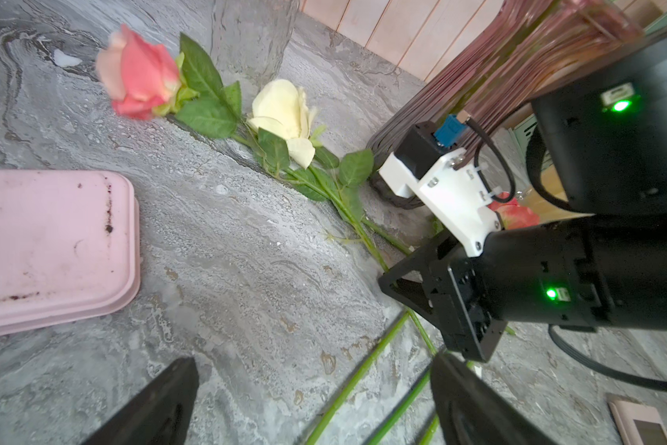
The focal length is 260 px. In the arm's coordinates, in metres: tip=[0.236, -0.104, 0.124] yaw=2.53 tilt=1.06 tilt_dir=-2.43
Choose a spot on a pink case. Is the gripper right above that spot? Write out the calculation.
Pink case: at (42, 253)
Where the gripper would land: (250, 374)
Error right in the picture ≈ -0.130 m
Error up in the picture ≈ 0.055 m
Picture right, in the arm's axes = (cos(yaw), sin(yaw)) = (cos(2.53), sin(2.53)) = (-0.819, 0.574)
Picture up, in the arm's axes = (-sin(yaw), cos(yaw)) = (-0.574, -0.819)
Move = error right · picture right + error up · picture up = -0.130 · (-0.819, 0.574) + 0.055 · (-0.574, -0.819) = (0.075, -0.120) m
Goal = tip + move = (0.236, -0.104) + (0.075, -0.120) = (0.311, -0.224) m
Length of the move = √(0.075² + (-0.120)²) = 0.142 m
Lined up (within 0.02 m)? 0.142 ≥ 0.02, so no
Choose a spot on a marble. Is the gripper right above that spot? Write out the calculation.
Marble: at (262, 299)
Where the gripper would land: (250, 374)
Error right in the picture ≈ 0.004 m
Error up in the picture ≈ 0.049 m
Picture right, in the arm's axes = (cos(yaw), sin(yaw)) = (cos(2.53), sin(2.53)) = (-0.819, 0.574)
Picture up, in the arm's axes = (-sin(yaw), cos(yaw)) = (-0.574, -0.819)
Move = error right · picture right + error up · picture up = 0.004 · (-0.819, 0.574) + 0.049 · (-0.574, -0.819) = (-0.031, -0.038) m
Goal = tip + move = (0.236, -0.104) + (-0.031, -0.038) = (0.205, -0.142) m
Length of the move = √((-0.031)² + (-0.038)²) = 0.049 m
Lined up (within 0.02 m)? 0.049 ≥ 0.02, so no
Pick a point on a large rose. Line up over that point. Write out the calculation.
Large rose: at (136, 68)
Where the gripper would land: (250, 374)
Error right in the picture ≈ -0.119 m
Error up in the picture ≈ 0.185 m
Picture right, in the arm's axes = (cos(yaw), sin(yaw)) = (cos(2.53), sin(2.53)) = (-0.819, 0.574)
Picture up, in the arm's axes = (-sin(yaw), cos(yaw)) = (-0.574, -0.819)
Move = error right · picture right + error up · picture up = -0.119 · (-0.819, 0.574) + 0.185 · (-0.574, -0.819) = (-0.009, -0.220) m
Goal = tip + move = (0.236, -0.104) + (-0.009, -0.220) = (0.227, -0.324) m
Length of the move = √((-0.009)² + (-0.220)²) = 0.220 m
Lined up before moving (within 0.02 m)? 0.220 ≥ 0.02, so no
